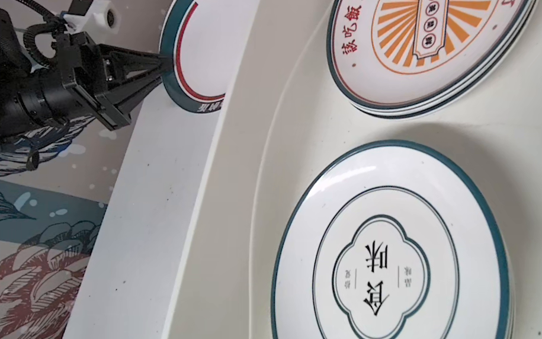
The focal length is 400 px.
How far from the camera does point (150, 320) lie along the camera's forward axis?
1.666 feet

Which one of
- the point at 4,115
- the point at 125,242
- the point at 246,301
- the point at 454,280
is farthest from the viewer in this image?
the point at 125,242

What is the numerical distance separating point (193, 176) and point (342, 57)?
26.5cm

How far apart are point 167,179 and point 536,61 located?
469 mm

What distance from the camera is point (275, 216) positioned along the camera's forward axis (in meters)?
0.343

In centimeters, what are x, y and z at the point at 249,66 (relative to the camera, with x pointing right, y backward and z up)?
(-1.4, -33.5, 7.8)

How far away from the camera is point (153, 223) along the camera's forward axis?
1.877 ft

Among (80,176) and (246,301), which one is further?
(80,176)

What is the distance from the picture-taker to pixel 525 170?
0.707ft

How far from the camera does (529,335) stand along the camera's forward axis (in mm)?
192

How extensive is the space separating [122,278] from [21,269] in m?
0.233

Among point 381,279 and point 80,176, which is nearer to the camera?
point 381,279

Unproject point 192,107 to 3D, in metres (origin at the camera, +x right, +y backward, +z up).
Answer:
(-0.089, -0.519, 0.071)

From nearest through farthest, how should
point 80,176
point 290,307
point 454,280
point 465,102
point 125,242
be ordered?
point 454,280, point 465,102, point 290,307, point 125,242, point 80,176

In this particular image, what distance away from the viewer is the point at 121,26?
0.783m

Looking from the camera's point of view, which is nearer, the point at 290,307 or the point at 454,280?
the point at 454,280

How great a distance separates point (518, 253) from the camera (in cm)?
20.7

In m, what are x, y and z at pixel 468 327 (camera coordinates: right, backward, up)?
(0.109, -0.203, -0.082)

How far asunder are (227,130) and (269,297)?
5.17 inches

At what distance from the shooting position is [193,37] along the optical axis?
0.536 m

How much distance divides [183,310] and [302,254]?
0.303 ft

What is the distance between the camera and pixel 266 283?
1.106 ft

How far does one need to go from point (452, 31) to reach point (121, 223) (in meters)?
0.543
